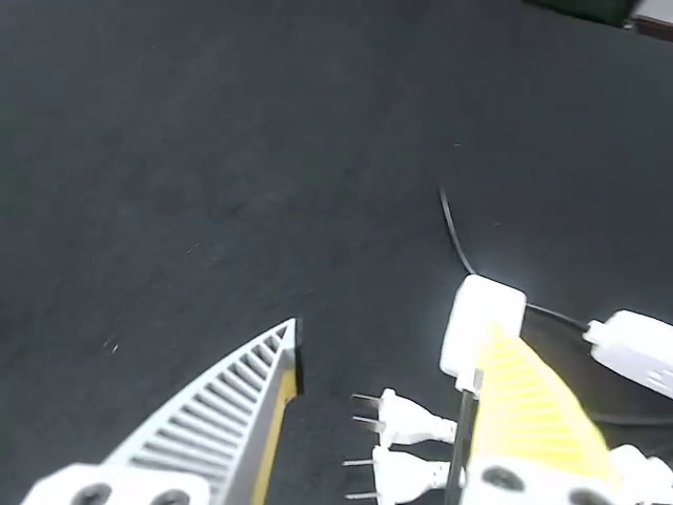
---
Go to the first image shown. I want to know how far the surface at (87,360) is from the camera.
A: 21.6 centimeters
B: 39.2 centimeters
A
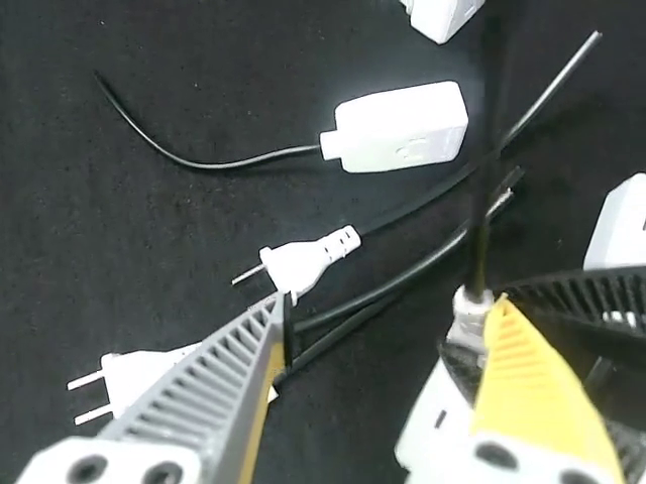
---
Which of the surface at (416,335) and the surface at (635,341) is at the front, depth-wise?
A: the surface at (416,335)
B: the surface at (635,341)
B
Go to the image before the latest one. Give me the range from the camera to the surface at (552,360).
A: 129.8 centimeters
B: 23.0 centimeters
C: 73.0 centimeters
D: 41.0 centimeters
B
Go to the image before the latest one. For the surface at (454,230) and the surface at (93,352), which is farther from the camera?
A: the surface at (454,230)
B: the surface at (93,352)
A
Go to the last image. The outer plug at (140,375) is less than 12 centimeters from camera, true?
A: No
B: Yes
A
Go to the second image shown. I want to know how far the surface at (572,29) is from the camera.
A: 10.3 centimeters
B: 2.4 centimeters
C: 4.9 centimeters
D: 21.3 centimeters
D
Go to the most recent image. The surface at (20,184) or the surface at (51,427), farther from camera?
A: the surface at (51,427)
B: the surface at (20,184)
B
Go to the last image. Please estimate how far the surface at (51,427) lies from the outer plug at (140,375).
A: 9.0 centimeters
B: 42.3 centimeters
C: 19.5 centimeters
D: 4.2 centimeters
D
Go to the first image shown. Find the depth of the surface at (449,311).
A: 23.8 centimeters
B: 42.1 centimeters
A
